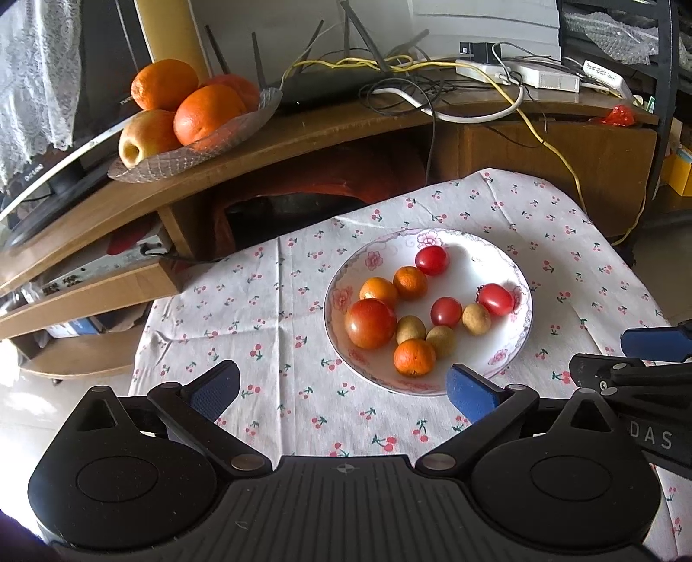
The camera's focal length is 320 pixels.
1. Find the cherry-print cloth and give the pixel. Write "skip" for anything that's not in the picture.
(268, 303)
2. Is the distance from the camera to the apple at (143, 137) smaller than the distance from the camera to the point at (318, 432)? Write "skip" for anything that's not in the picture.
Nope
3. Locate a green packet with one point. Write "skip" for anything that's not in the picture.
skip
